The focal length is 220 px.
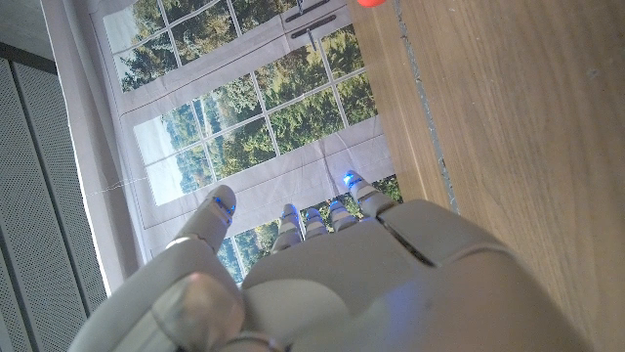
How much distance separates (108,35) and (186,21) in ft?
0.83

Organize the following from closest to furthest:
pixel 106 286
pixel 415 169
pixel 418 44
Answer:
pixel 418 44
pixel 415 169
pixel 106 286

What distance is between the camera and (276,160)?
596mm

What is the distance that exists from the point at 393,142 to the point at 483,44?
1.085ft

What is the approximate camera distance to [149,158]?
0.64 meters

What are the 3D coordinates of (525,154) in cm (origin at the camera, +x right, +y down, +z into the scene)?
(16.9, -1.9, 16.9)

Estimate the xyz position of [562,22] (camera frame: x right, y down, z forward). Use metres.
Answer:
(0.142, -0.081, 0.122)

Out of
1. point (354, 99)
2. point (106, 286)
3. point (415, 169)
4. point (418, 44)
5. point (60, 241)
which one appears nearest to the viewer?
point (418, 44)

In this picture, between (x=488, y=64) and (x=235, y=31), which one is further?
(x=235, y=31)

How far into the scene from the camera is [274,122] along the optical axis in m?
0.60

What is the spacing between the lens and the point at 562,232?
0.16 metres

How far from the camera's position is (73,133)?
2.083 ft

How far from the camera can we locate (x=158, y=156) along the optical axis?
640mm

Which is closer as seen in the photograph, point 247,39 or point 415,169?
point 415,169

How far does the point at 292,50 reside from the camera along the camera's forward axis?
586 mm

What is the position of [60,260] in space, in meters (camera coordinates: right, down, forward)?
(-1.163, 0.342, 1.029)

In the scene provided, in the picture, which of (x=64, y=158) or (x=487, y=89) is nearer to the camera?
(x=487, y=89)

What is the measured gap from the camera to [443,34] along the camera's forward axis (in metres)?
0.22

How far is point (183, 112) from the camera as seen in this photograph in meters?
0.63

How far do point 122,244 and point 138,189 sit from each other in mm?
154

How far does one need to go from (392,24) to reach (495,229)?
297 millimetres

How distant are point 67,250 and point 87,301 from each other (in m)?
0.24

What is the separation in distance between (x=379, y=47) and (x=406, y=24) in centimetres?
13.4
